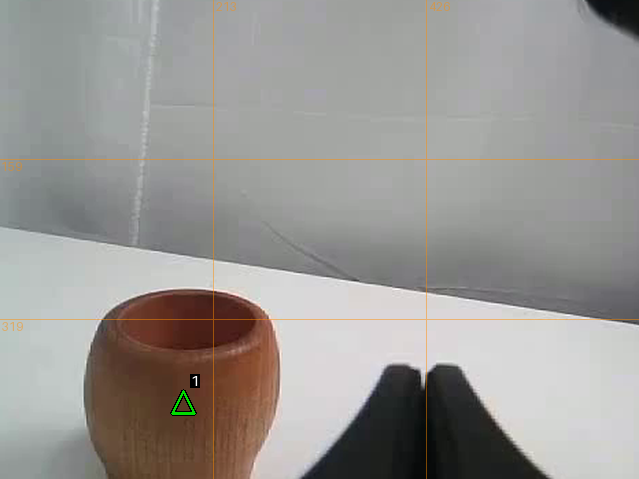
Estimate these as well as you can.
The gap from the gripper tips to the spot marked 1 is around 26 centimetres.
